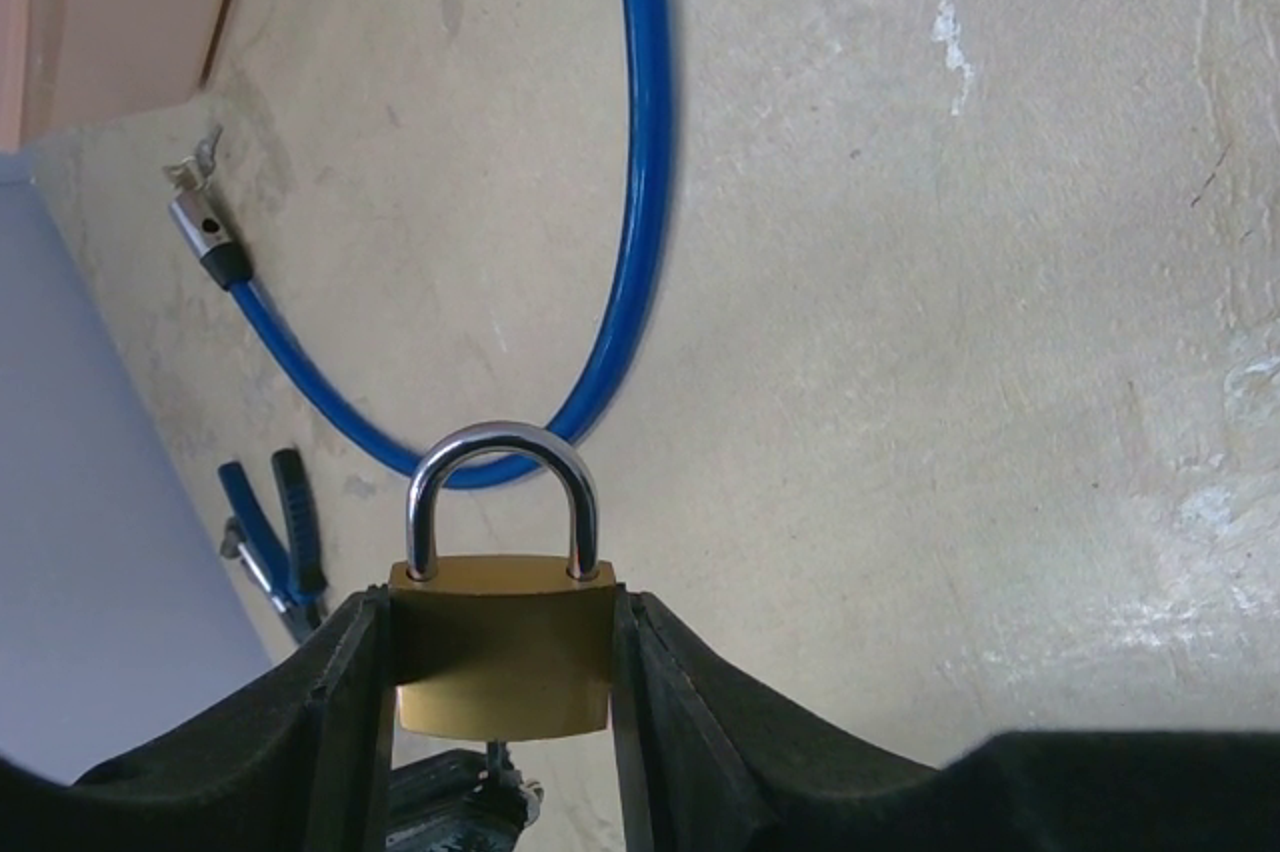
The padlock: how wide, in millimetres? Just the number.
36
